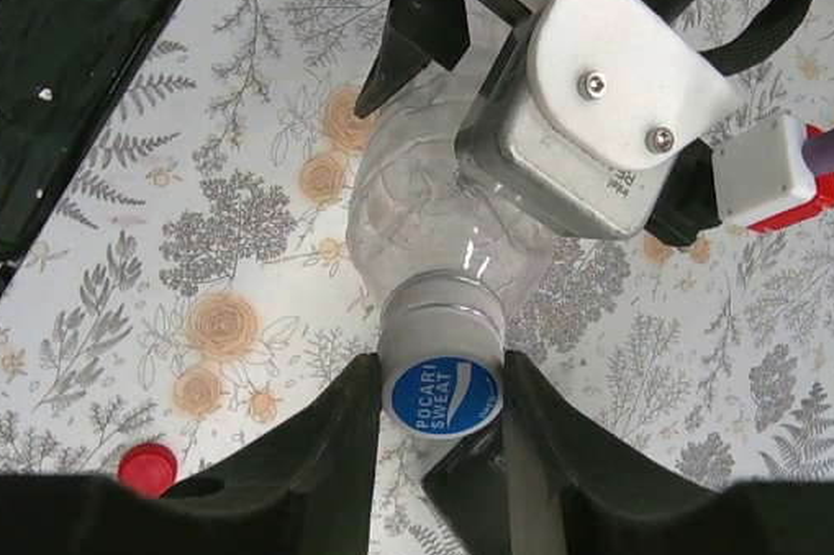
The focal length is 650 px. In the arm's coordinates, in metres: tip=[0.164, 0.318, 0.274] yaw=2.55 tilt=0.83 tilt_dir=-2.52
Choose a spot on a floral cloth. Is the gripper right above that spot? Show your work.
Floral cloth: pixel (187, 302)
Going straight down, the gripper lands at: (441, 366)
Error right in the image: about -0.063 m
Error up in the image: about -0.016 m, ignoring height (the point only appears above the landing spot because of the viewpoint)
Image right, in the arm's axes = (cos(yaw), sin(yaw)) = (cos(2.55), sin(2.55)) = (-0.830, 0.558)
Image up, in the arm's axes = (-sin(yaw), cos(yaw)) = (-0.558, -0.830)
Move = error right * image right + error up * image up = -0.063 * (-0.830, 0.558) + (-0.016) * (-0.558, -0.830) = (0.061, -0.022) m
Target = tip + move = (0.164, 0.318) + (0.061, -0.022) = (0.225, 0.296) m
Distance to move = sqrt(0.061^2 + (-0.022)^2) = 0.065 m
Lined up (within 0.02 m)? 0.065 >= 0.02, so no
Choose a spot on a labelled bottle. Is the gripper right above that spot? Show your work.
Labelled bottle: pixel (449, 256)
Going straight down, the gripper lands at: (441, 366)
Error right in the image: about 0.008 m
Error up in the image: about 0.024 m
Image right, in the arm's axes = (cos(yaw), sin(yaw)) = (cos(2.55), sin(2.55)) = (-0.830, 0.558)
Image up, in the arm's axes = (-sin(yaw), cos(yaw)) = (-0.558, -0.830)
Move = error right * image right + error up * image up = 0.008 * (-0.830, 0.558) + 0.024 * (-0.558, -0.830) = (-0.020, -0.015) m
Target = tip + move = (0.164, 0.318) + (-0.020, -0.015) = (0.144, 0.303) m
Distance to move = sqrt((-0.020)^2 + (-0.015)^2) = 0.025 m
Lined up (within 0.02 m)? 0.025 >= 0.02, so no
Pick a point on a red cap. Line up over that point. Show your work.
Red cap: pixel (146, 465)
Going straight down, the gripper lands at: (441, 366)
Error right in the image: about -0.089 m
Error up in the image: about -0.109 m
Image right, in the arm's axes = (cos(yaw), sin(yaw)) = (cos(2.55), sin(2.55)) = (-0.830, 0.558)
Image up, in the arm's axes = (-sin(yaw), cos(yaw)) = (-0.558, -0.830)
Move = error right * image right + error up * image up = -0.089 * (-0.830, 0.558) + (-0.109) * (-0.558, -0.830) = (0.135, 0.041) m
Target = tip + move = (0.164, 0.318) + (0.135, 0.041) = (0.299, 0.359) m
Distance to move = sqrt(0.135^2 + 0.041^2) = 0.141 m
Lined up before moving (within 0.02 m)? 0.141 >= 0.02, so no
